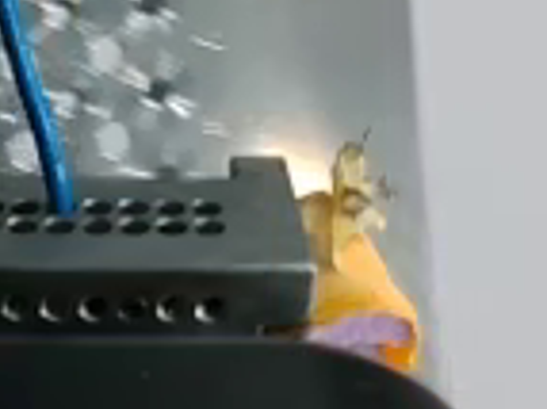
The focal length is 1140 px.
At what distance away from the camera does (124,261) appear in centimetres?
10.8

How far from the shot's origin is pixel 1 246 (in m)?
0.109

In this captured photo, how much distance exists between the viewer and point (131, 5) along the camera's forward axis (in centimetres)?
25.6

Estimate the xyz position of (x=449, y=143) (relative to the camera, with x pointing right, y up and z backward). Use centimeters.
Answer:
(4.2, 1.5, -28.7)

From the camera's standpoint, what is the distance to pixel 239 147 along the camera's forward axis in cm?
26.6

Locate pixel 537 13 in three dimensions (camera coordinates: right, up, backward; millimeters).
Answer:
(64, 47, -292)

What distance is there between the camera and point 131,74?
0.257m

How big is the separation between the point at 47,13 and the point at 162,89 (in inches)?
1.23

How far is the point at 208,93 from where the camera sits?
26.3 centimetres

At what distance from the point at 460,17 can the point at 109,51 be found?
87 millimetres

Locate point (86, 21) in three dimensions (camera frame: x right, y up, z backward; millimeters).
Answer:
(-42, 41, -253)

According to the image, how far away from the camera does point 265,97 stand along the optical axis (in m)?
0.267

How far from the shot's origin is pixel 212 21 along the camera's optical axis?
10.30 inches

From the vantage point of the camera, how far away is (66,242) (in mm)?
110
